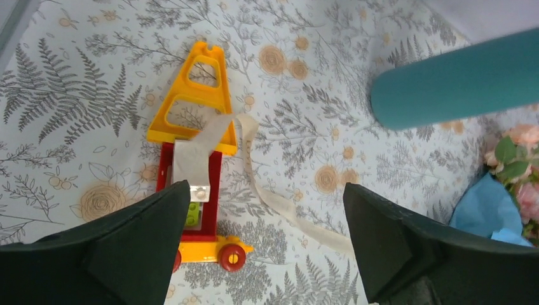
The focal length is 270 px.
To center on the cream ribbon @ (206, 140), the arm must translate left.
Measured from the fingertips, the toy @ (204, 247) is 161 millimeters away.
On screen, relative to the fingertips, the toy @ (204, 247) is lower.
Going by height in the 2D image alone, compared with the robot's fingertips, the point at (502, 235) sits lower.
